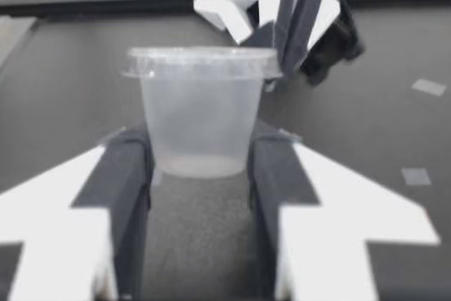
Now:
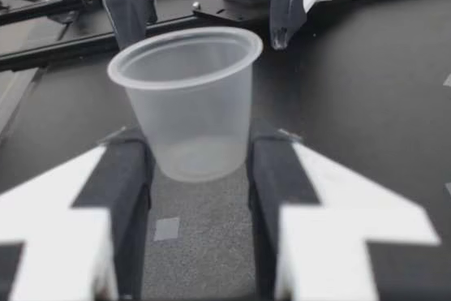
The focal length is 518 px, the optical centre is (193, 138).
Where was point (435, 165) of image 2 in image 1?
[394, 152]
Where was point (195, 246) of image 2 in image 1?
[173, 193]
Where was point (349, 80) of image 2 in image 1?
[329, 71]
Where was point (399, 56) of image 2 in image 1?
[377, 57]
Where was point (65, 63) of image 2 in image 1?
[63, 18]
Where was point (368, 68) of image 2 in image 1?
[348, 63]
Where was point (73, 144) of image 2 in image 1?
[66, 92]
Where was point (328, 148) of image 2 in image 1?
[303, 126]
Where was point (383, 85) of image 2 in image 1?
[359, 80]
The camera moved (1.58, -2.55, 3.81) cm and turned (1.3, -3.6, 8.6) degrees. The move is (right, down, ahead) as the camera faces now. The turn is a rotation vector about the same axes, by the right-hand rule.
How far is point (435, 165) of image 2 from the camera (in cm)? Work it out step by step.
Match in image 1: (394, 152)
Lens distortion: small
Corrected for the turn = (394, 152) rotated by (-1.3, 3.6, -8.6) degrees = (433, 131)
Disparity in y = 131 - 165 = -34 px
Pixels from centre = 131 - 138 = -7 px
Depth = (focal length * move down - pixels from centre * move ahead) / disparity = (518 * (-2.55) - (-7) * 3.81) / (-34) = (-1320.9 - (-26.67)) / (-34) = -1294.23 / (-34) = 38.1 cm
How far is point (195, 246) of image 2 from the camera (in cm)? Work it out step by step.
Match in image 1: (173, 193)
Lens distortion: small
Corrected for the turn = (173, 193) rotated by (-1.3, 3.6, -8.6) degrees = (215, 205)
Disparity in y = 205 - 246 = -41 px
Pixels from centre = 205 - 138 = 67 px
Depth = (focal length * move down - pixels from centre * move ahead) / disparity = (518 * (-2.55) - 67 * 3.81) / (-41) = (-1320.9 - 255.27) / (-41) = -1576.17 / (-41) = 38.4 cm
